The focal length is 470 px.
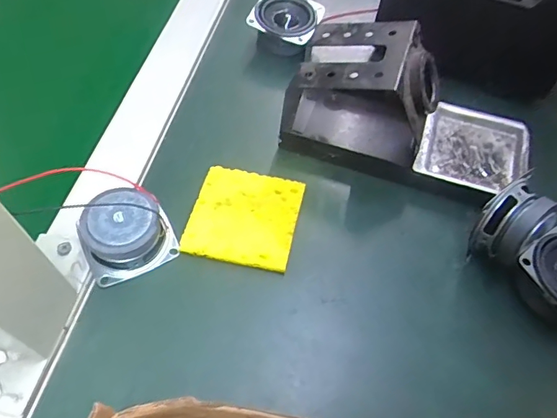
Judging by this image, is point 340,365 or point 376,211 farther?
point 376,211

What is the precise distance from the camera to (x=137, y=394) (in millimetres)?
250

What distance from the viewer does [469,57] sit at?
0.48 meters

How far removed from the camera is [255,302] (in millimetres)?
280

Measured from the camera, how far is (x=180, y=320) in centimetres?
27.2

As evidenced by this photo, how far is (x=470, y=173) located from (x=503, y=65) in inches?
6.94

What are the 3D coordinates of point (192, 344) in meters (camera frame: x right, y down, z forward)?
(-0.049, 0.078, 0.270)

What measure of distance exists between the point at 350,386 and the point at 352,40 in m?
0.21

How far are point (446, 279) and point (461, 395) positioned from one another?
69mm

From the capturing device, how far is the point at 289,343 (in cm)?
27.4

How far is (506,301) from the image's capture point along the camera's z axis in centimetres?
27.4

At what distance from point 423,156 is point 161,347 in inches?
8.09

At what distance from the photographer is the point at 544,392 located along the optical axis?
252 mm

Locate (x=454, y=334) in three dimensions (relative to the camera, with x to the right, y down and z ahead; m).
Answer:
(0.101, 0.072, 0.270)

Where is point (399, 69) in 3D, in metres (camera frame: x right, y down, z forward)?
(0.071, -0.082, 0.276)

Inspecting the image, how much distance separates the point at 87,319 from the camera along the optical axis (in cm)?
25.9

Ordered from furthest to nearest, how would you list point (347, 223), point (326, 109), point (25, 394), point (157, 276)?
point (326, 109) > point (347, 223) > point (157, 276) > point (25, 394)

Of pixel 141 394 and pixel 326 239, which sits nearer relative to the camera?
pixel 141 394

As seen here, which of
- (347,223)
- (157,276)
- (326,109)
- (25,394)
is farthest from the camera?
(326,109)

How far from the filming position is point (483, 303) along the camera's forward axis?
0.28 m

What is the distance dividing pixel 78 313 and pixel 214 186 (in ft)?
0.36

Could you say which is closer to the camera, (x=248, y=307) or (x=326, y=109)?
(x=248, y=307)

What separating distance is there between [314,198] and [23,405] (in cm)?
20.3
